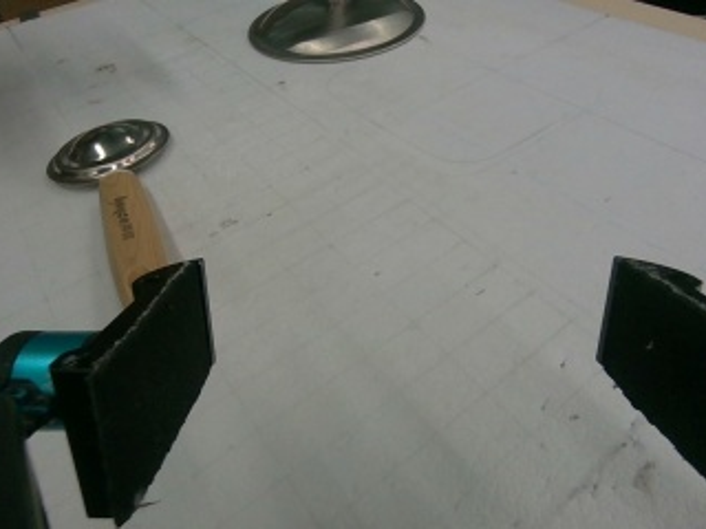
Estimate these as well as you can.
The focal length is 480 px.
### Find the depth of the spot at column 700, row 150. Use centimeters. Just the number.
24.8

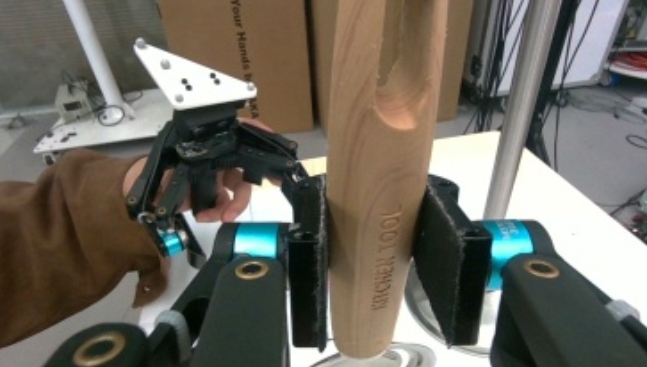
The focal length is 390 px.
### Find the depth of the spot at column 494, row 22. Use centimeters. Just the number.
197.3

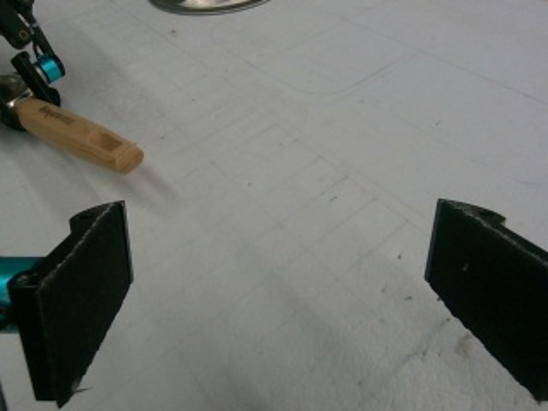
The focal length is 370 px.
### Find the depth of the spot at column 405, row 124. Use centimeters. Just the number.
23.0

